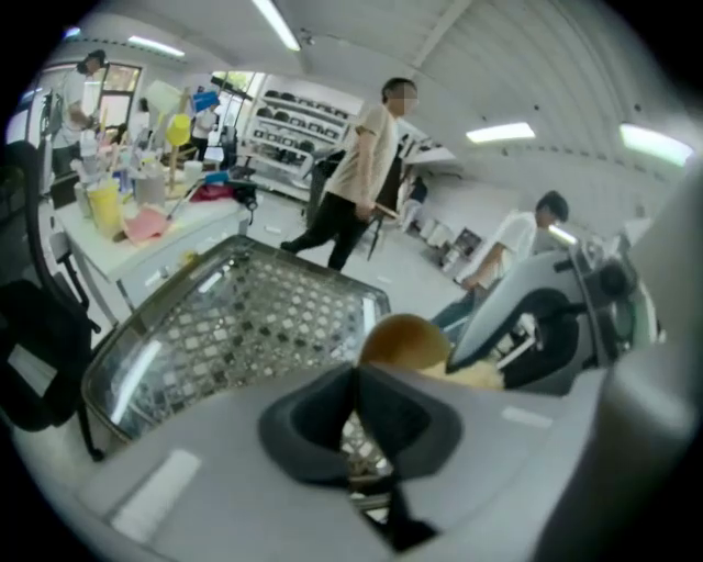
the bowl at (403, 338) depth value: 13.9 cm.
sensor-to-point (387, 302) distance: 58.2 cm.
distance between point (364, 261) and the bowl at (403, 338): 207.9 cm.
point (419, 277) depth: 262.8 cm.
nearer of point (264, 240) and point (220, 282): Point (220, 282).
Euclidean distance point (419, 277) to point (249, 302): 264.1 cm.
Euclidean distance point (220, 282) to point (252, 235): 151.7 cm.
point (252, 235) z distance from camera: 157.7 cm.
